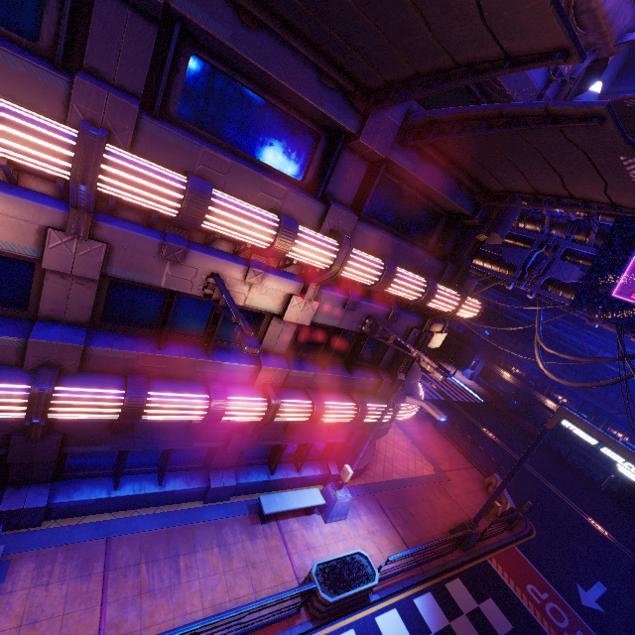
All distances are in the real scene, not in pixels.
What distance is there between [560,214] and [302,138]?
517 inches

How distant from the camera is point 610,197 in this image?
6.85 m

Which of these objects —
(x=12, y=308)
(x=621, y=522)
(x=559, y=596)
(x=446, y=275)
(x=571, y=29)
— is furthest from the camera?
(x=621, y=522)

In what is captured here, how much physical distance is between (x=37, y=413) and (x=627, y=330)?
63.3 feet

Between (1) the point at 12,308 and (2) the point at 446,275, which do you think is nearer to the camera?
(1) the point at 12,308

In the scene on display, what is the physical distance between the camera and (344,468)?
11742 millimetres

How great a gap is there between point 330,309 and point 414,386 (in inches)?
259

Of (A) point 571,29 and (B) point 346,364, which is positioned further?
(B) point 346,364

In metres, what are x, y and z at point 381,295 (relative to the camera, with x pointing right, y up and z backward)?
(1.88, 0.65, -9.31)

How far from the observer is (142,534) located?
8.91 metres

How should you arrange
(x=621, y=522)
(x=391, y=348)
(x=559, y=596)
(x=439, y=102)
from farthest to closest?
1. (x=621, y=522)
2. (x=559, y=596)
3. (x=391, y=348)
4. (x=439, y=102)

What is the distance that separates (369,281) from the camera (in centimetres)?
839

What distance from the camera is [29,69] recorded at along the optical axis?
15.4ft

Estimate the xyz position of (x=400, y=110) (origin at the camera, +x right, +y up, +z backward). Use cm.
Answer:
(191, 477, -733)

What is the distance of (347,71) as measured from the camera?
6.32 metres

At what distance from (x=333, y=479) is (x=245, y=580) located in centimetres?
517

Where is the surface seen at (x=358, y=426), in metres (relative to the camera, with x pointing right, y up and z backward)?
(1.63, -4.29, -12.53)

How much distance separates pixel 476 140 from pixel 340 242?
369 cm

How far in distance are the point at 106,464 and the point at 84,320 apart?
4814 millimetres

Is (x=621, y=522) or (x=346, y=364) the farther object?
(x=621, y=522)

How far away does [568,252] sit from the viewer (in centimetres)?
1383

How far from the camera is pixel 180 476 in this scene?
10.1m

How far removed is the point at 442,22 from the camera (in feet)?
13.8
